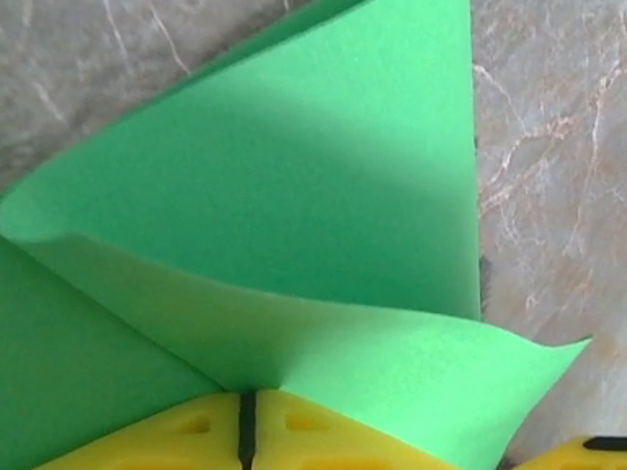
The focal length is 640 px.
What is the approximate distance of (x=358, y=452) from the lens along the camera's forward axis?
74 mm

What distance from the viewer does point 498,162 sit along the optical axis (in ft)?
0.418

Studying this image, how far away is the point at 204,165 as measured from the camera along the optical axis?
74 mm

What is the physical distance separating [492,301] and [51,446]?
0.339 feet

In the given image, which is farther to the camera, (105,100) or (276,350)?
(276,350)

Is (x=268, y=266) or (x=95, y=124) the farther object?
(x=268, y=266)

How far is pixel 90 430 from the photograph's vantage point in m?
0.075

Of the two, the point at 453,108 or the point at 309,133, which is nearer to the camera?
the point at 309,133

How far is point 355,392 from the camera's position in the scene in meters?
0.114

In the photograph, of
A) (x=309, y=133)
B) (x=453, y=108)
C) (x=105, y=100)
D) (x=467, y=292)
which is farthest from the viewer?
(x=467, y=292)

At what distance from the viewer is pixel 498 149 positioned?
0.412 ft

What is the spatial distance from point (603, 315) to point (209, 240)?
0.564 ft

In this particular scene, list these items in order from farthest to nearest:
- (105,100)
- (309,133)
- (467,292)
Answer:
1. (467,292)
2. (309,133)
3. (105,100)

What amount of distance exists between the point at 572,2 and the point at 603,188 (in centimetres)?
6.2

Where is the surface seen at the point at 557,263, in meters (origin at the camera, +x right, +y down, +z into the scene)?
(0.060, 0.007, 0.169)

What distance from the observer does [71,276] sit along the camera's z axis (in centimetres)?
6.6

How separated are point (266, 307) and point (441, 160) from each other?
0.040 meters

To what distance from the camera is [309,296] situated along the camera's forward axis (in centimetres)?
9.5

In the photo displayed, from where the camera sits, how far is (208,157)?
7.4cm

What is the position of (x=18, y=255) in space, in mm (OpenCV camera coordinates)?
(-29, 2, 61)

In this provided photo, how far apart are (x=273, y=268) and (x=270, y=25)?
0.032 meters

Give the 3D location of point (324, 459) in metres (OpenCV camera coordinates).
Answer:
(0.001, 0.025, 0.073)
